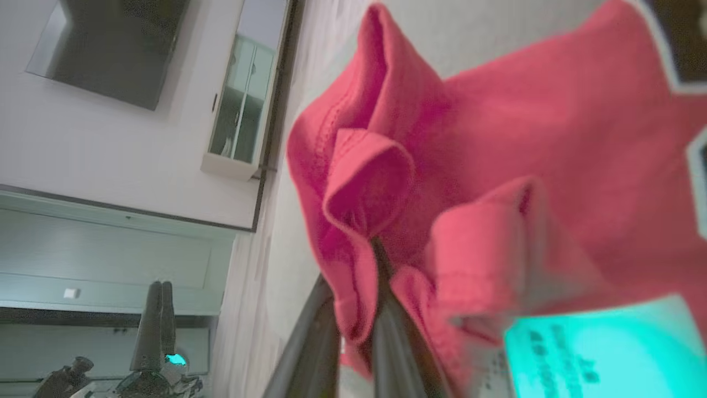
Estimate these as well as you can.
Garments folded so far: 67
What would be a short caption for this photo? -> Gripper at a bunched red cloth
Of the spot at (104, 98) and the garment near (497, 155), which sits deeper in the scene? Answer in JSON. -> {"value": "spot at (104, 98)"}
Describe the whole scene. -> A dark gripper reaches up from the bottom edge to a bunched piece of red fabric lying on a pale grey surface, with a bright turquoise patch with darker markings at the lower right. The view is tilted, and the background shows a light wood-look floor, a white wall with a dark screen, and pale cabinets. Another dark robot arm or gripper is visible at the lower left.
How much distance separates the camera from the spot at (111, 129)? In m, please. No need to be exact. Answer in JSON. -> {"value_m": 1.9}
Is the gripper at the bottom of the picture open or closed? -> Closed or nearly closed
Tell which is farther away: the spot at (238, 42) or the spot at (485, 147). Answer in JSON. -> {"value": "spot at (238, 42)"}
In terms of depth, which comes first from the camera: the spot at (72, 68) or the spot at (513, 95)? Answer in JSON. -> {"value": "spot at (513, 95)"}
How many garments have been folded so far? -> So far, 67 garments have been folded.
